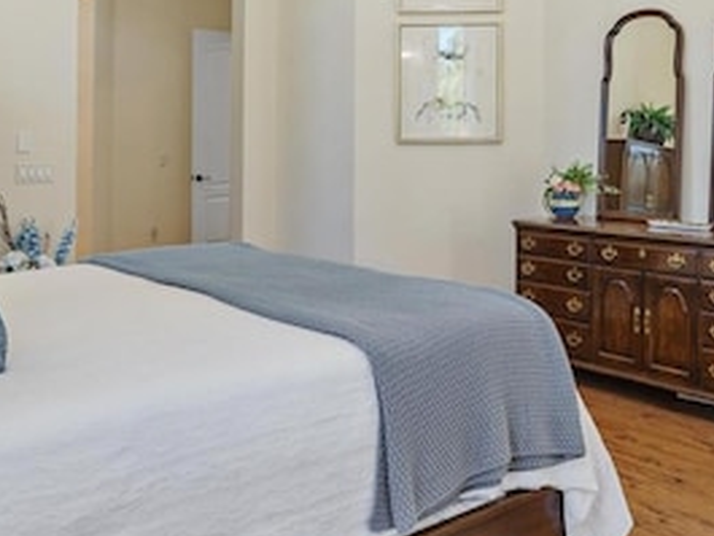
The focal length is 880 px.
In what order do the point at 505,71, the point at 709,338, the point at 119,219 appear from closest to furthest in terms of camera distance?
the point at 709,338 → the point at 505,71 → the point at 119,219

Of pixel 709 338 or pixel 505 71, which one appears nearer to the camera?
pixel 709 338

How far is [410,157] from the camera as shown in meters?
5.13

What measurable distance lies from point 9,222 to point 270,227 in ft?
5.17

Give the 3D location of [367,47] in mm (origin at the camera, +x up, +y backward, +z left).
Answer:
(1304, -5084, -71)

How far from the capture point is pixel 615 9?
4498mm

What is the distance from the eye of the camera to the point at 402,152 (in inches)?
202

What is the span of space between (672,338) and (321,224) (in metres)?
2.35

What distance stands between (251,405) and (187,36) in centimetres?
626

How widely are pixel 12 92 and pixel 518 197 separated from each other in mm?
2845

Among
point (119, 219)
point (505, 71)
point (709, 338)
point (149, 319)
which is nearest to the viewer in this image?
point (149, 319)

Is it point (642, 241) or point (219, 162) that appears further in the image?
point (219, 162)

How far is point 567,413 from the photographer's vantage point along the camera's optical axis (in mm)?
2208

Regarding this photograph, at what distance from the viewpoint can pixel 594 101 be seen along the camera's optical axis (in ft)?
15.3

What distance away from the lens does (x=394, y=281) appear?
2.65 m

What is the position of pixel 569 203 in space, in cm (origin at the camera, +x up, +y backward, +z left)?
(34, -449, -112)

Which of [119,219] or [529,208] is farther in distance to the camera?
[119,219]

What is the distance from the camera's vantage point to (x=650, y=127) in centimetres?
434

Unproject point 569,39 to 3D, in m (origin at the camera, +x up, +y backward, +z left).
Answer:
(1.29, -4.75, -1.21)

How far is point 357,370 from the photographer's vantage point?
1893 mm

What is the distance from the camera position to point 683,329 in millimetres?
3843

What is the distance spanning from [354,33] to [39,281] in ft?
9.09

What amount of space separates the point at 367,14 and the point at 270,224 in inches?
62.4
